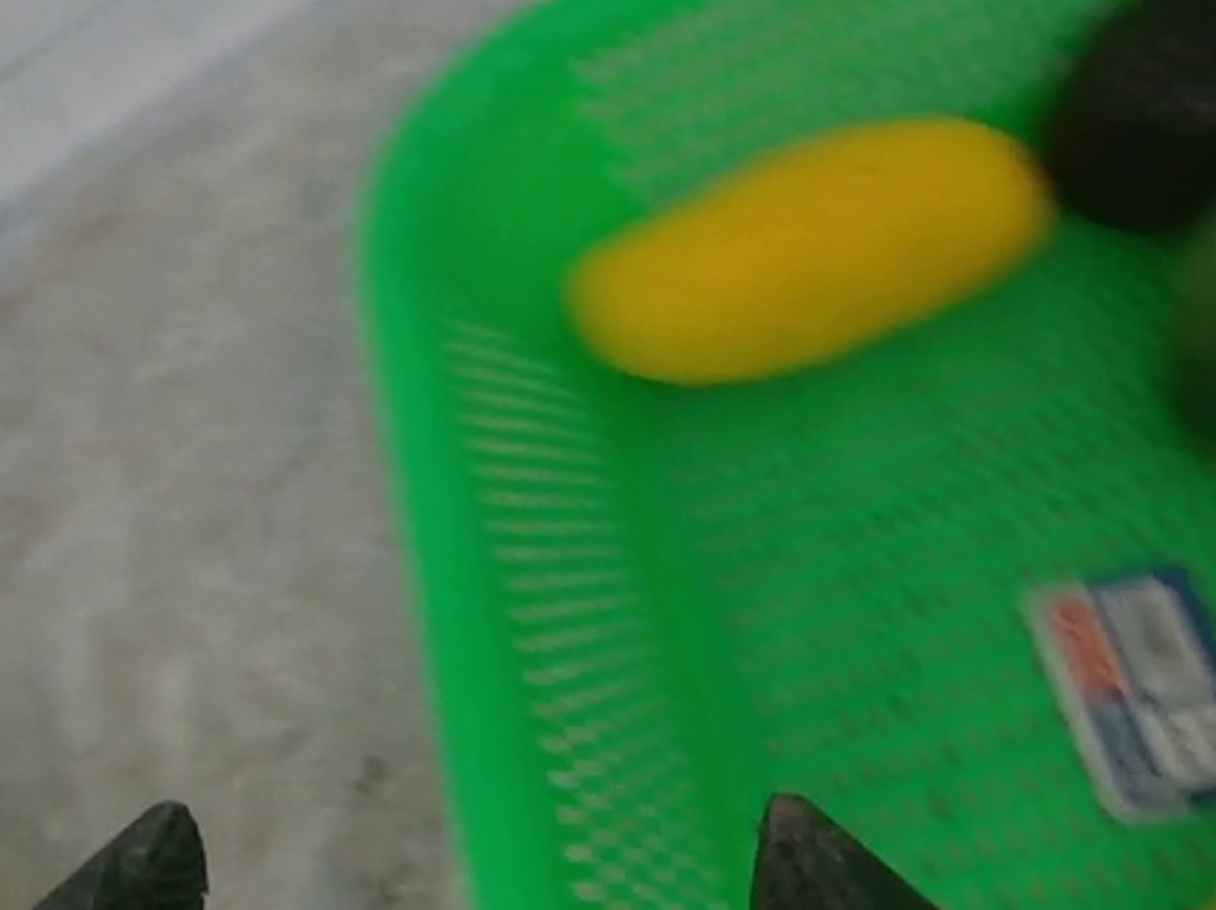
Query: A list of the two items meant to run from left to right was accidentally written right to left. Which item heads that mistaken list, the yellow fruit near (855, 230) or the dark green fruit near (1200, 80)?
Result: The dark green fruit
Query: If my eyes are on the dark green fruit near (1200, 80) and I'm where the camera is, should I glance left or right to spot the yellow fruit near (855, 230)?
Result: Left
